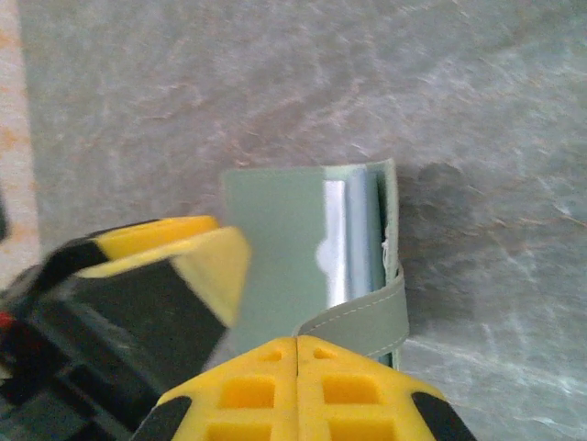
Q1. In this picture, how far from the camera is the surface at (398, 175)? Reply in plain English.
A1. 19.1 centimetres from the camera.

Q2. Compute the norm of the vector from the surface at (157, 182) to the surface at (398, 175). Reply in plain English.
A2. Just about 23.2 centimetres.

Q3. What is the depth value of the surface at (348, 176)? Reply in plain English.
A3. Approximately 19.9 centimetres.

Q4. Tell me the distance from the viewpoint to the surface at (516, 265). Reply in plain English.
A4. It's 16.1 centimetres away.

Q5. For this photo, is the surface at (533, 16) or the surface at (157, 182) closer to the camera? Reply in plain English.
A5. Looks like the surface at (533, 16).

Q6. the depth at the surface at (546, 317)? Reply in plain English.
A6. About 15.7 centimetres.

